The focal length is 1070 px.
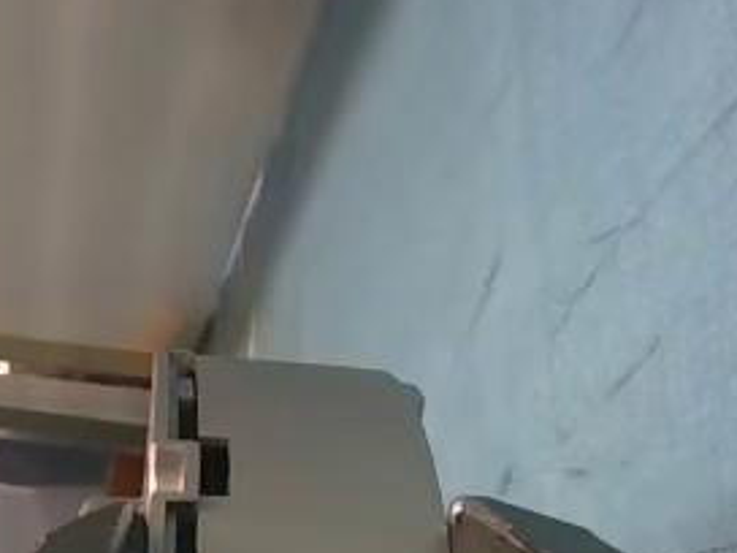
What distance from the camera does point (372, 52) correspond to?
0.551m

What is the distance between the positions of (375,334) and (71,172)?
0.436 m

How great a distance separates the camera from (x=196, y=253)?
88.4 cm

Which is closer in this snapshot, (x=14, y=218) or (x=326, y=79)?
(x=326, y=79)

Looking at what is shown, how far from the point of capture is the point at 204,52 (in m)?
0.741

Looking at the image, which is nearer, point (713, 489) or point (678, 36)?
point (713, 489)

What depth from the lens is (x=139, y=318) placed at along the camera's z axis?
94.8 centimetres

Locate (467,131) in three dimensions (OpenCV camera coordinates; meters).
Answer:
(0.032, -0.048, 0.388)

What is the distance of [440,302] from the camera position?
38.5 centimetres

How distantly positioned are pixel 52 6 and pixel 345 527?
678 millimetres

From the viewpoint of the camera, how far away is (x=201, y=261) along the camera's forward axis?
89.3 centimetres

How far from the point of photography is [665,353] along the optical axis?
244mm

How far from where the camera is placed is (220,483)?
0.339 feet

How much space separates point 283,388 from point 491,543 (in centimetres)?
3.2

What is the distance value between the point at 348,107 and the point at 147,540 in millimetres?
515

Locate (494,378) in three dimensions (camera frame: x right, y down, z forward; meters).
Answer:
(0.037, 0.031, 0.328)

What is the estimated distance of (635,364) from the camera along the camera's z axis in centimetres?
25.5

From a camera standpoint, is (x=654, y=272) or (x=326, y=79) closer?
(x=654, y=272)

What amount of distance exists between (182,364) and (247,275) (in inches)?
27.73

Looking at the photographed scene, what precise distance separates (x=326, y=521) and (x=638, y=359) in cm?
16.9

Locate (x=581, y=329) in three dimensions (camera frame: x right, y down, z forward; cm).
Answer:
(5.2, 1.4, 28.3)

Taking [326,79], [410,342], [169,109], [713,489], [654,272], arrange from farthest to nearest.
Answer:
[169,109]
[326,79]
[410,342]
[654,272]
[713,489]

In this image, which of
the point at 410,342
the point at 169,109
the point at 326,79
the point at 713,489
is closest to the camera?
the point at 713,489
